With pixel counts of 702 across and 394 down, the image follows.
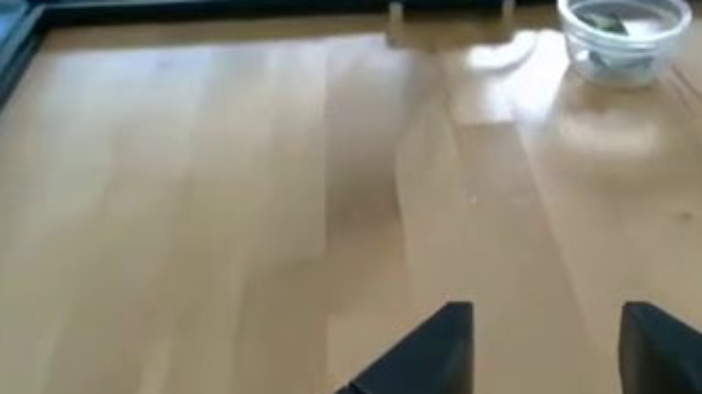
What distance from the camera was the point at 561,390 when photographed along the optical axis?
332 mm

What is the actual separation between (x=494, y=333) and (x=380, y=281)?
0.075m

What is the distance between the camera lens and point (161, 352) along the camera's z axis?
1.247 ft

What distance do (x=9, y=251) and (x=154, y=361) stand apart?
0.449 feet

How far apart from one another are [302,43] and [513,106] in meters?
0.204

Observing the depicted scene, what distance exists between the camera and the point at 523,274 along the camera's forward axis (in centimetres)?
39.5

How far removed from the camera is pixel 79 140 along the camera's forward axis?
1.747ft

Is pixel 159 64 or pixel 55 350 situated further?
pixel 159 64

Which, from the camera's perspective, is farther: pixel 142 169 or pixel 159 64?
pixel 159 64

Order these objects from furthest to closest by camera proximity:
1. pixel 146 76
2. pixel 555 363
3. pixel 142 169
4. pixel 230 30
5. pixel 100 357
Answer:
pixel 230 30
pixel 146 76
pixel 142 169
pixel 100 357
pixel 555 363

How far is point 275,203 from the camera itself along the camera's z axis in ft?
1.522

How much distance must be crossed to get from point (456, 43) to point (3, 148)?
0.362m

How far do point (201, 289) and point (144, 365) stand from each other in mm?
55

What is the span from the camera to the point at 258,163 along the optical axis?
0.497m

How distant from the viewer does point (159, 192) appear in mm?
480

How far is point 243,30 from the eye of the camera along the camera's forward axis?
64.7 cm

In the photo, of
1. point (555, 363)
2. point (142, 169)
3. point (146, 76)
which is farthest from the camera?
point (146, 76)

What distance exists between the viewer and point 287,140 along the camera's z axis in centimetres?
51.6

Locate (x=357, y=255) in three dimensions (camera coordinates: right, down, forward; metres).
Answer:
(0.005, 0.036, 0.421)

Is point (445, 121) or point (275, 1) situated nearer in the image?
point (445, 121)

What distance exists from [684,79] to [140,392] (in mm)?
468

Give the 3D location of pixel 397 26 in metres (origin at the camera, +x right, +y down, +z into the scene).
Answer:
(0.045, -0.157, 0.636)

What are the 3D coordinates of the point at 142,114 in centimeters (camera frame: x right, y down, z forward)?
(-15.4, -6.2, 55.1)
